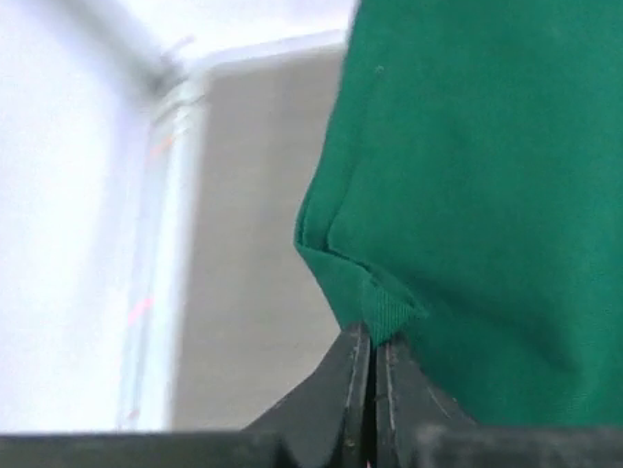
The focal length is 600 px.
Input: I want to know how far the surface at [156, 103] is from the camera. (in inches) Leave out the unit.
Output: 24.2
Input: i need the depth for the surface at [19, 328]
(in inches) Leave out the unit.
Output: 18.7
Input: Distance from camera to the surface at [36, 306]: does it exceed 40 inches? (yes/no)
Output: no
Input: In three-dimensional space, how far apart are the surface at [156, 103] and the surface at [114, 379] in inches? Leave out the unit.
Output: 10.6
